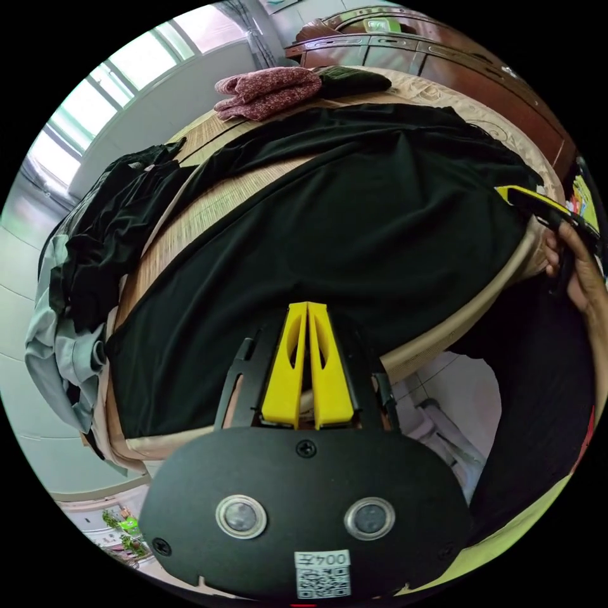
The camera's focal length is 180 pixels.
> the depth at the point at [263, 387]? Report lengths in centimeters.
7.0
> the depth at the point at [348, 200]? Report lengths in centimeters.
18.0
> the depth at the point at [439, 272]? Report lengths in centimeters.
13.5
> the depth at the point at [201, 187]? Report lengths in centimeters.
26.6
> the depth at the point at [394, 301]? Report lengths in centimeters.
13.9
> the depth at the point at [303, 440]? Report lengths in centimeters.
4.8
